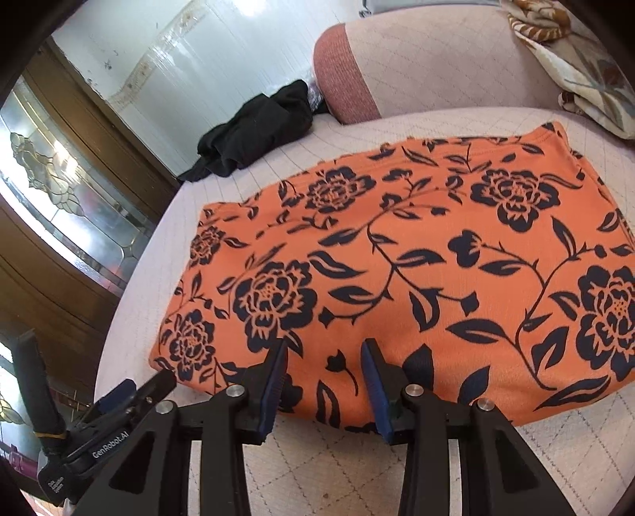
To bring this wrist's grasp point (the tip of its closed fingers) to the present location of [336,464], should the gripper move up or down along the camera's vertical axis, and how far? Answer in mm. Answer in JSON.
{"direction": "down", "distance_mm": 78}

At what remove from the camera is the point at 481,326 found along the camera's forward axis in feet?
0.35

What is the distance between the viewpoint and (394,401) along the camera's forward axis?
2.85 inches

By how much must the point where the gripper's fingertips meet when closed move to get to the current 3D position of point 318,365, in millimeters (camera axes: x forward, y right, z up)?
(5, -3, -13)

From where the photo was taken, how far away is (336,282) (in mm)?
152

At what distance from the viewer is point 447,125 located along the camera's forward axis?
252 millimetres

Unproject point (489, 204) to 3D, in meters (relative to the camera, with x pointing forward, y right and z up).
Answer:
(0.141, 0.121, 0.054)

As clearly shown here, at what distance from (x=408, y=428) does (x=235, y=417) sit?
0.06m

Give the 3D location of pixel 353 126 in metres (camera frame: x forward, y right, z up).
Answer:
(0.359, 0.054, 0.261)

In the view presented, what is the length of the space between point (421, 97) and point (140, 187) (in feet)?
3.29

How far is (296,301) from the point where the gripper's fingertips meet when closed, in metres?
0.04

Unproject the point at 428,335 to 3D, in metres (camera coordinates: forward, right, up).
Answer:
(0.117, 0.056, -0.030)

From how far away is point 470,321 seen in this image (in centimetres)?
11.1

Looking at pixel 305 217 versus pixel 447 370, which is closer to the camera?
pixel 447 370

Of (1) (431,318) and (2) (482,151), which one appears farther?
(2) (482,151)

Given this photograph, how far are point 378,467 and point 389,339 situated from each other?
0.08 metres

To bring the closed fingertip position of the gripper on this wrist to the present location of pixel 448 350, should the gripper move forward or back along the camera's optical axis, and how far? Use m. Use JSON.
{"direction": "back", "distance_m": 0.021}

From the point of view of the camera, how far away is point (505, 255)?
11.8 cm

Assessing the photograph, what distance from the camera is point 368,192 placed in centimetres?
20.5

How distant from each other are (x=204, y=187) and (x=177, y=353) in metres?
0.42

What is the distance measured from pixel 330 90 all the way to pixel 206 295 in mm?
418

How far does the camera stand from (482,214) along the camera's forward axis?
139 mm

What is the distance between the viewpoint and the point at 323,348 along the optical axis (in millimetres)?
136

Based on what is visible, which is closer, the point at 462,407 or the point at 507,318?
the point at 462,407

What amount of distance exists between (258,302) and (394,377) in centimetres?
11.4

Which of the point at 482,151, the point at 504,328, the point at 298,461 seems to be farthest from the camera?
the point at 482,151

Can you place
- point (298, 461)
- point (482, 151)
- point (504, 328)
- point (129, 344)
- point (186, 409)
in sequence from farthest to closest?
1. point (129, 344)
2. point (482, 151)
3. point (298, 461)
4. point (504, 328)
5. point (186, 409)
